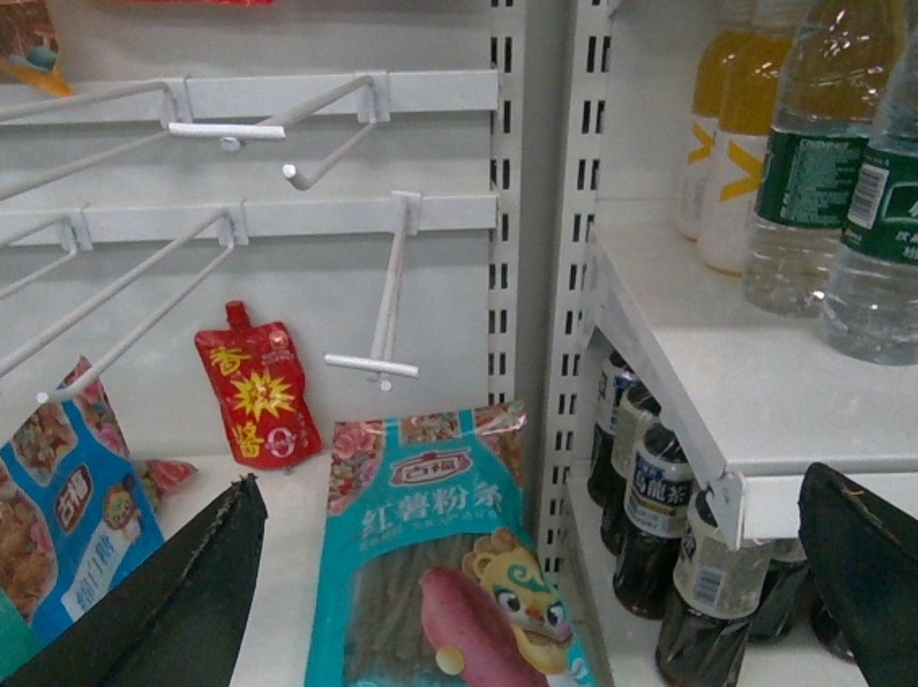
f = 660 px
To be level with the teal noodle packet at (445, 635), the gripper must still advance 212 millimeters.
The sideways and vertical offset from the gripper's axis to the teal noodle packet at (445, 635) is 24 millimeters to the left and 314 millimeters down.
